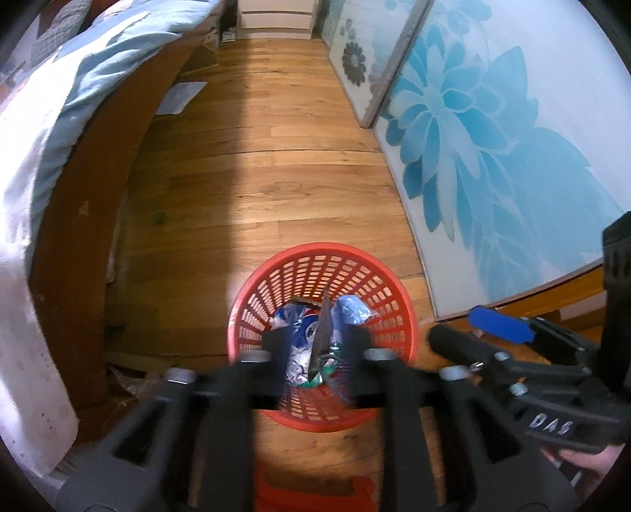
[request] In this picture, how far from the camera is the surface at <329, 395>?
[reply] It's 40.8 centimeters away.
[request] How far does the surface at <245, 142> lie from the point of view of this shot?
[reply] It's 72.5 centimeters away.
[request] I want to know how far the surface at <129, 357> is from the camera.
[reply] The surface at <129, 357> sits about 43.6 centimeters away.
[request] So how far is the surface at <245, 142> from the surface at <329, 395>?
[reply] About 76.0 centimeters, straight-line.
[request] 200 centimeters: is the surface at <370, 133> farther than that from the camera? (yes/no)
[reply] No
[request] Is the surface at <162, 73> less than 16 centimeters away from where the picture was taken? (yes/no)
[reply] No
